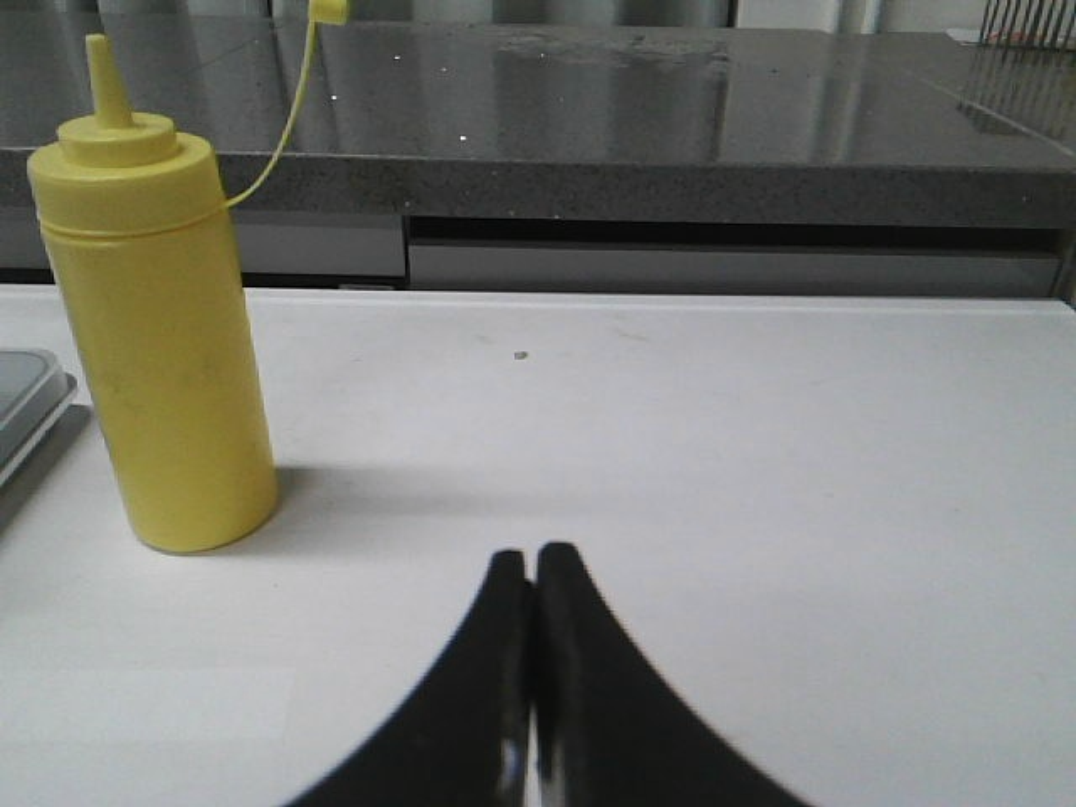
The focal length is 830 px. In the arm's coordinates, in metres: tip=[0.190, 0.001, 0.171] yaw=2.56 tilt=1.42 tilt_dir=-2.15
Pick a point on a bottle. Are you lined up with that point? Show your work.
Bottle: pixel (157, 345)
Going straight down, the gripper lands: below the image
Gap right in the image ≈ -0.139 m
Gap up in the image ≈ 0.178 m
Image right, in the arm's axes = (cos(yaw), sin(yaw)) = (cos(2.56), sin(2.56)) = (-0.836, 0.549)
Image up, in the arm's axes = (-sin(yaw), cos(yaw)) = (-0.549, -0.836)
Move = gap right × image right + gap up × image up = -0.139 × (-0.836, 0.549) + 0.178 × (-0.549, -0.836) = (0.018, -0.225) m
Goal = tip + move = (0.190, 0.001) + (0.018, -0.225) = (0.208, -0.224) m
Length of the move = √(0.018² + (-0.225)²) = 0.226 m
Lined up (within 0.02 m)? 0.226 ≥ 0.02, so no
